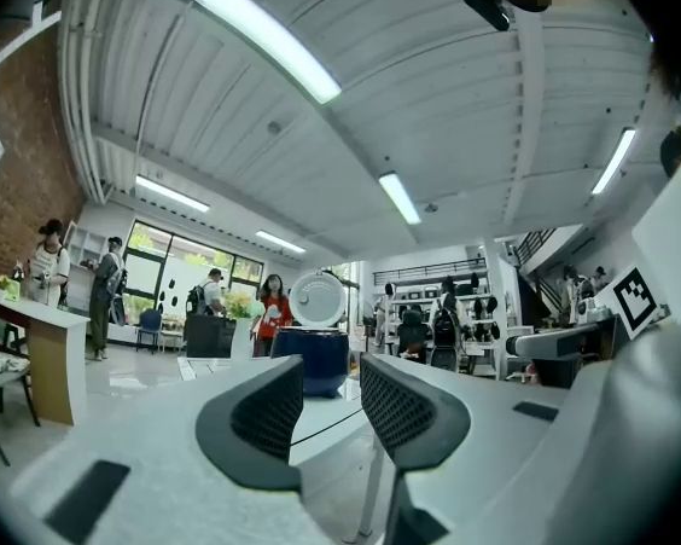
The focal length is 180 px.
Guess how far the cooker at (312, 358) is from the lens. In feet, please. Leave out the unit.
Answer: 1.7
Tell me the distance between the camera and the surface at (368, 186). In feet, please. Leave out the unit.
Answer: 8.1
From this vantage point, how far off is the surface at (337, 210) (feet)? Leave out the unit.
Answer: 10.2
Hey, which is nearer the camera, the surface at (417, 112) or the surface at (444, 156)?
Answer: surface at (417, 112)
